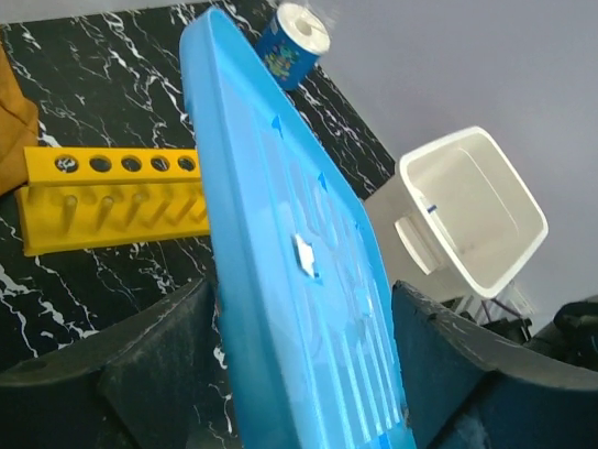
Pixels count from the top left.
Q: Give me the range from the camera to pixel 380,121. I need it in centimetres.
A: 95 centimetres
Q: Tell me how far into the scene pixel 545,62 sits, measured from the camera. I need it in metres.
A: 0.74 metres
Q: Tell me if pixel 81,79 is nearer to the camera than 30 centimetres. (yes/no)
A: No
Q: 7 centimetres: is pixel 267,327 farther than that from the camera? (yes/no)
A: Yes
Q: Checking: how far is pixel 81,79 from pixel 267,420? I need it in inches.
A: 23 inches
